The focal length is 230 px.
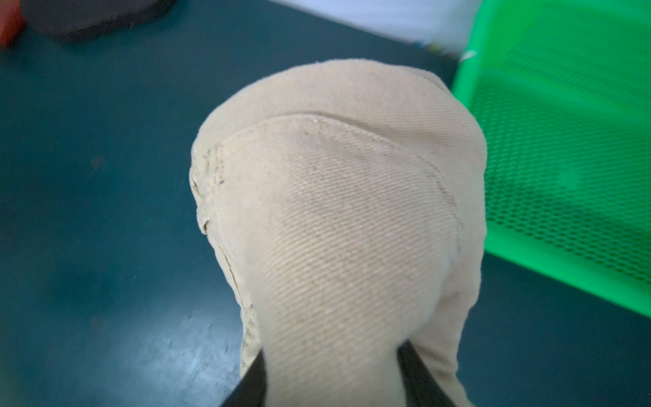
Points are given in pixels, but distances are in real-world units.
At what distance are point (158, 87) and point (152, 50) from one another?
6.1cm

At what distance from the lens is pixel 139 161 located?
0.310 m

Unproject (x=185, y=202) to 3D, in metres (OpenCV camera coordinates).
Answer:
(-0.184, 0.002, 0.299)

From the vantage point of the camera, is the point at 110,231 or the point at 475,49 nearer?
the point at 475,49

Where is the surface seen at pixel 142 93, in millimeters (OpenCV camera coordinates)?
(-266, -146, 329)

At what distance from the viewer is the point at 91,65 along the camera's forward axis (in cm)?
34.0

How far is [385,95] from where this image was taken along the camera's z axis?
89 millimetres

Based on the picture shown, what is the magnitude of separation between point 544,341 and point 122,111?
0.609 metres

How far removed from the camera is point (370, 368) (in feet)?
0.190

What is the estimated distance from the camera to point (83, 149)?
0.316m

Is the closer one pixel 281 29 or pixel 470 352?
pixel 470 352

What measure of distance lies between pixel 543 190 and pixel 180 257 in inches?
18.50

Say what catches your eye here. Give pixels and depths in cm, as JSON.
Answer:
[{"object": "cloth", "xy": [335, 211], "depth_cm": 6.4}]

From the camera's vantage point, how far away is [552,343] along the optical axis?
0.261 meters

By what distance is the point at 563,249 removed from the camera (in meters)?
0.278

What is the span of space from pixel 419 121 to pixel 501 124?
31.1cm

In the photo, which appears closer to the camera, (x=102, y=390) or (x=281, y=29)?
(x=102, y=390)

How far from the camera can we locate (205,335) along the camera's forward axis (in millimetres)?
267
